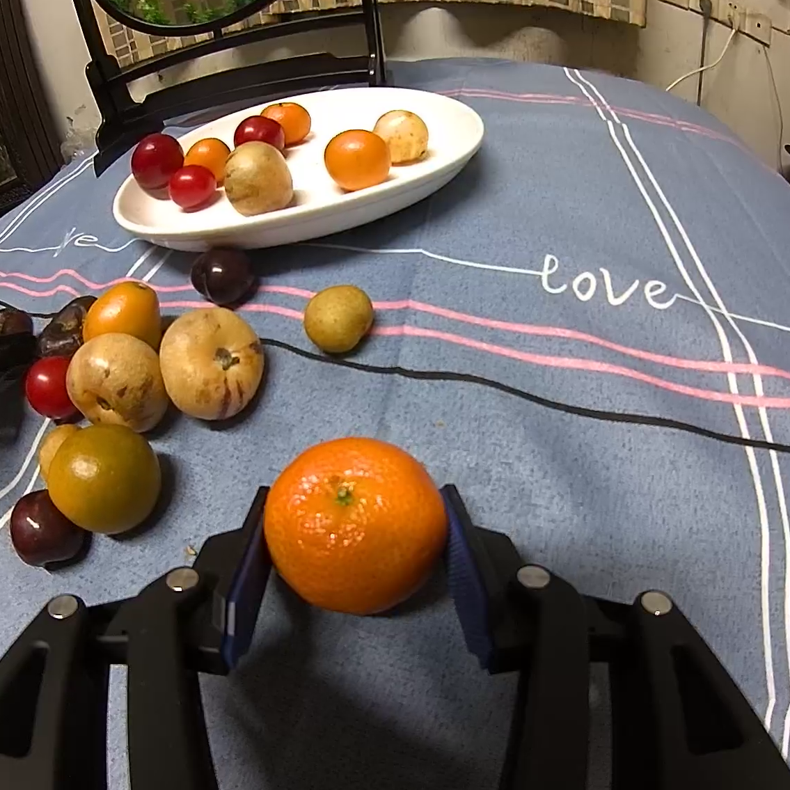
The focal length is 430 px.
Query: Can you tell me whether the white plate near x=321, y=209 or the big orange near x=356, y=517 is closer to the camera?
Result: big orange
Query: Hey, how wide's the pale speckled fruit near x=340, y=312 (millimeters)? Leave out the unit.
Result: 28
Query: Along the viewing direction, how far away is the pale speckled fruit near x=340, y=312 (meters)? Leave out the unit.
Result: 0.159
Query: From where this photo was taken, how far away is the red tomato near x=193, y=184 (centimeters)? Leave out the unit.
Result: 24.3
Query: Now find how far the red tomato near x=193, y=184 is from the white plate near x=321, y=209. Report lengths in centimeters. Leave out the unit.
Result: 12.9
